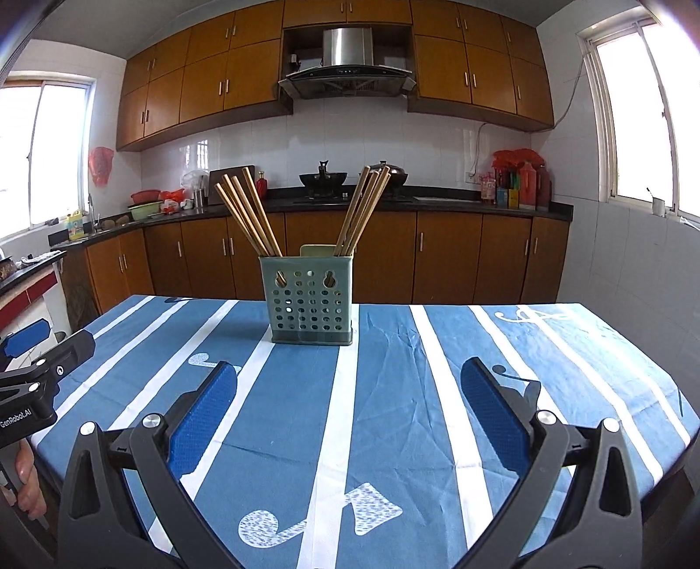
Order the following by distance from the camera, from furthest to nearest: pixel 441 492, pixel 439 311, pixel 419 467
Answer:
pixel 439 311 → pixel 419 467 → pixel 441 492

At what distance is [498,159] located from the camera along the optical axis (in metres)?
1.745

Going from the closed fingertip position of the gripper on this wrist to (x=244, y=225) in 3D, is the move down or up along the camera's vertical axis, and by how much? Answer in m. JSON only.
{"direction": "up", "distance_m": 0.117}

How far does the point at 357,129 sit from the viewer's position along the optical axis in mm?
1836

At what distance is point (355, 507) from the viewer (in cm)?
17.3

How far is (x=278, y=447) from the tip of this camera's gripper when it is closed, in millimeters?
182

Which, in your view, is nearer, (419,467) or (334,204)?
(419,467)

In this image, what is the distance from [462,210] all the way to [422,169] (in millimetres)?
656

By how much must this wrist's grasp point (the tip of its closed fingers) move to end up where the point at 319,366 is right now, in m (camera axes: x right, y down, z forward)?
(-0.044, 0.079, 0.241)

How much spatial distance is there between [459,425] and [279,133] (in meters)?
2.206

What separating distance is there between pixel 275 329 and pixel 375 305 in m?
0.221

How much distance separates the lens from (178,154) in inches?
75.31

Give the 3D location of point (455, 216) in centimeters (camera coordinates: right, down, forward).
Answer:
(62.3, -39.7, 147.5)

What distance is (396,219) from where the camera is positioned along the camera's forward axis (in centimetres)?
150.0

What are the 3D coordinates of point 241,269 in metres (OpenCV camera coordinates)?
(-0.696, -0.096, 1.638)

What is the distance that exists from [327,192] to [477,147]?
4.242ft

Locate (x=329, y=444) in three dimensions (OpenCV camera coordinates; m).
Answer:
(-0.021, 0.164, 0.241)

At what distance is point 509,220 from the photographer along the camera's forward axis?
1454 millimetres

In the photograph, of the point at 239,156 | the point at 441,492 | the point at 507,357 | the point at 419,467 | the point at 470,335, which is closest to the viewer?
the point at 441,492

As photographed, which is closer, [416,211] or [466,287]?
[416,211]

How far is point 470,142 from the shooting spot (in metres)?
1.811

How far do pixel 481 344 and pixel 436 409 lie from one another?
18.2cm

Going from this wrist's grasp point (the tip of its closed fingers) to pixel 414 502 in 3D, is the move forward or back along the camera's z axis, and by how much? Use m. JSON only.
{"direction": "forward", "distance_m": 0.045}

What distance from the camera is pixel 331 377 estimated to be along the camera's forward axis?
34.6cm

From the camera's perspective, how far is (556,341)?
391mm

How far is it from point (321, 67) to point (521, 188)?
5.241 ft

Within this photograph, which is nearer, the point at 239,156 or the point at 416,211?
the point at 416,211
